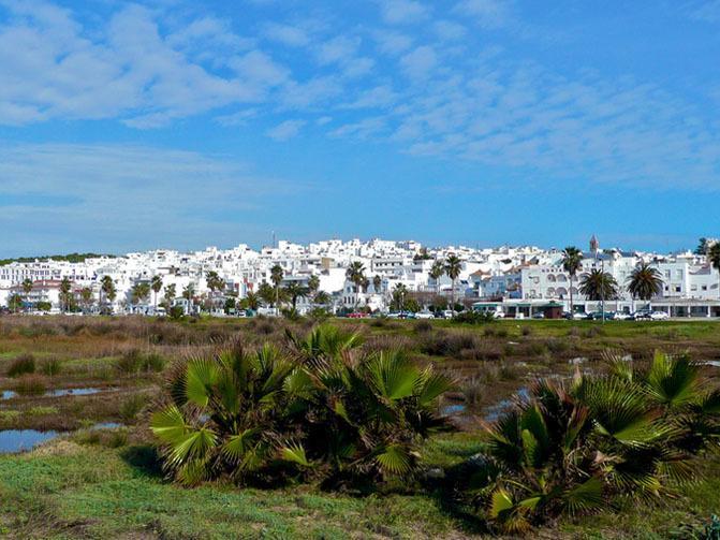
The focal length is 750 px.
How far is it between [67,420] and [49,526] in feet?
43.3

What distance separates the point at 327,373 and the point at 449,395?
14.9 meters

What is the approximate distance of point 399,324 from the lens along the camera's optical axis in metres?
73.8

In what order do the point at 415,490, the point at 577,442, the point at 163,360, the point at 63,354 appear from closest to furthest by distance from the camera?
the point at 577,442 < the point at 415,490 < the point at 163,360 < the point at 63,354

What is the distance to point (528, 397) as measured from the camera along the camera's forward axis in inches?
443

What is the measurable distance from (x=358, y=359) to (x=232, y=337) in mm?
2921

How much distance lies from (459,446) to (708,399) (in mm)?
5469

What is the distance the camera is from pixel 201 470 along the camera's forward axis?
12.3 meters

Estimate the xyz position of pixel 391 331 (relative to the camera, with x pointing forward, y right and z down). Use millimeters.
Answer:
(61566, 2541, 5052)

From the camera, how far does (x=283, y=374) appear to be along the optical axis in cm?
1309

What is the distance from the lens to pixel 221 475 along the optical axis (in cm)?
1259

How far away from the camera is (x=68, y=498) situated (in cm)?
1115

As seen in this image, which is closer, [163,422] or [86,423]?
[163,422]

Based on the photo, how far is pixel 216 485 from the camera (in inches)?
487

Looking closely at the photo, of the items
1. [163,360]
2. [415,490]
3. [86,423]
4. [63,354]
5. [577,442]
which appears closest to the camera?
[577,442]

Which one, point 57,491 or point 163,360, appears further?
point 163,360

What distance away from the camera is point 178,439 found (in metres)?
12.2

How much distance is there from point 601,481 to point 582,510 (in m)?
0.81

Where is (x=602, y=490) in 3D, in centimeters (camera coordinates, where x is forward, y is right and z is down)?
(1021, 326, 297)

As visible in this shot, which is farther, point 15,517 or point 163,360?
point 163,360

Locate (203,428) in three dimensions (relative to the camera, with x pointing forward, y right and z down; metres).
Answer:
(12.38, -2.63, 2.67)

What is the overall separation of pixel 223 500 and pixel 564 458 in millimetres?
5048

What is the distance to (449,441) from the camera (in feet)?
54.3
